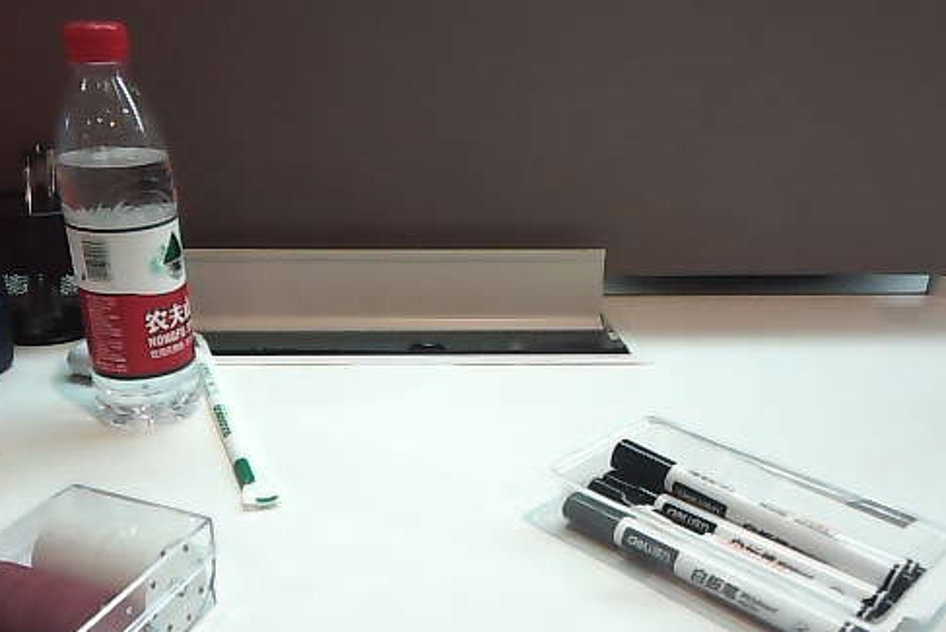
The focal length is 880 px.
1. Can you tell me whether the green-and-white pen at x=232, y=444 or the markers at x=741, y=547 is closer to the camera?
The markers.
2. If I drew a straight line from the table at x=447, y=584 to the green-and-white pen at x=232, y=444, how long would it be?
Approximately 17.2 centimeters.
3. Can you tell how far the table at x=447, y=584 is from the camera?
Approximately 39.6 centimeters.
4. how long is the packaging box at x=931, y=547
Approximately 16.7 centimeters.
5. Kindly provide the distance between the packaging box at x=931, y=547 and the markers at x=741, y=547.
Approximately 7.7 centimeters.
